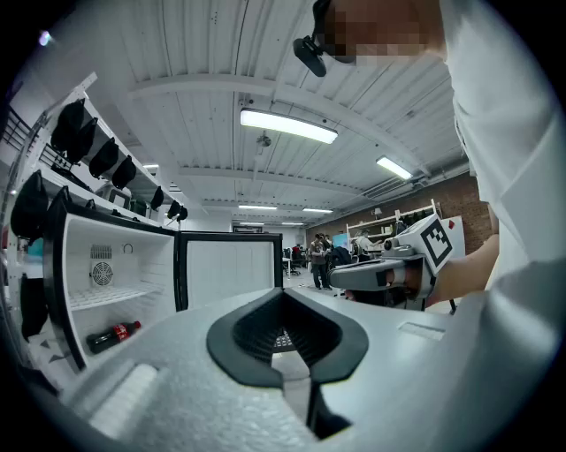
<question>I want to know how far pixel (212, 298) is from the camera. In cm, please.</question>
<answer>44.3 centimeters</answer>
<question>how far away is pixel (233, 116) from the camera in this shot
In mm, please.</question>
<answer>1515 millimeters</answer>
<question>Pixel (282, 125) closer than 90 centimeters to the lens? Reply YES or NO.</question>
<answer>NO</answer>
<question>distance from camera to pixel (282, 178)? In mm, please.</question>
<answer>3183 millimeters</answer>
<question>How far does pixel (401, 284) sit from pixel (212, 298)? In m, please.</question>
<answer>0.566 meters</answer>
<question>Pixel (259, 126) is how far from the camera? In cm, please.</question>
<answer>135.8 centimeters</answer>
